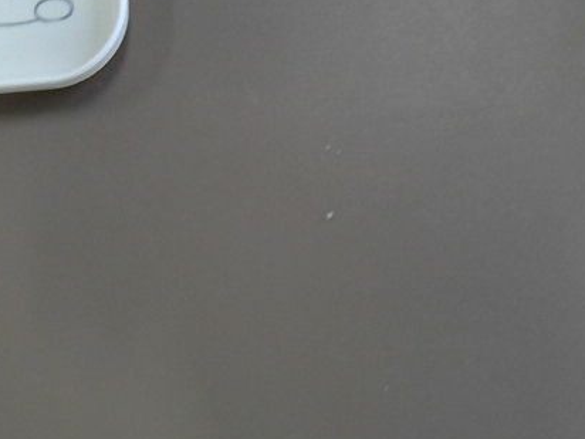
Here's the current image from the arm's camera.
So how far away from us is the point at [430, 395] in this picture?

Estimated at 0.252 metres.

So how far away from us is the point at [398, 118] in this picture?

Estimated at 0.275 metres.

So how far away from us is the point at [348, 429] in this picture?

Estimated at 0.253 metres.

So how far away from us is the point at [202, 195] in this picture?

Estimated at 0.277 metres.

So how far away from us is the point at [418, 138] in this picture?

Estimated at 0.273 metres.

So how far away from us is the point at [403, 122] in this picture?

Estimated at 0.275 metres.

